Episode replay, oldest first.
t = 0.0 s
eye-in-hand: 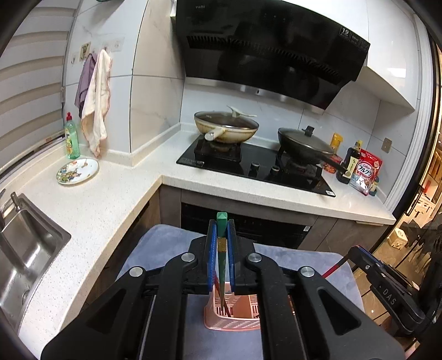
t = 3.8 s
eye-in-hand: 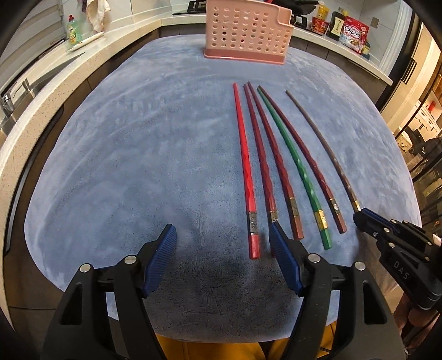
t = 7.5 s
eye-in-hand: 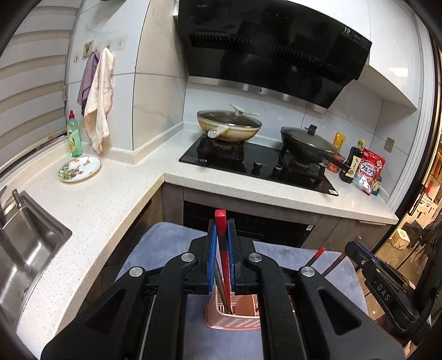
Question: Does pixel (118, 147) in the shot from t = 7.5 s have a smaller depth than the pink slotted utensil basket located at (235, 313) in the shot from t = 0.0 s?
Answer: no

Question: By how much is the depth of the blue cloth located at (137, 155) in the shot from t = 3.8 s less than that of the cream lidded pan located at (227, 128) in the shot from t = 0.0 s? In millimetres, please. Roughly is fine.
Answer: 526 mm

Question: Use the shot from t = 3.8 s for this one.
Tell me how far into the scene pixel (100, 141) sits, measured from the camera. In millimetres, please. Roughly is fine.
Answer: 169 mm

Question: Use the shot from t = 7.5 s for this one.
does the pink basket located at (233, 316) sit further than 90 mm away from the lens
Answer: yes

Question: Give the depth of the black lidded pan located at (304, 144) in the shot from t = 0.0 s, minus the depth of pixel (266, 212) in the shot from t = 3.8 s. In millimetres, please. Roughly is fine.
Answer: 539 mm

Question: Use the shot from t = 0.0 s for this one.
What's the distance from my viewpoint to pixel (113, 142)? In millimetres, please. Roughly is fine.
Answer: 579 mm

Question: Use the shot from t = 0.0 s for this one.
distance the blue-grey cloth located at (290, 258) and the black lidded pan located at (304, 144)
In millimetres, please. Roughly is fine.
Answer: 487 mm

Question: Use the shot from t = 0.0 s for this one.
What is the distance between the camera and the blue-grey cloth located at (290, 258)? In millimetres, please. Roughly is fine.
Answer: 451 mm

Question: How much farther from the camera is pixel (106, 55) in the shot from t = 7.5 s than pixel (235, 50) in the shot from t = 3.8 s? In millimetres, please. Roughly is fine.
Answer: 113 mm

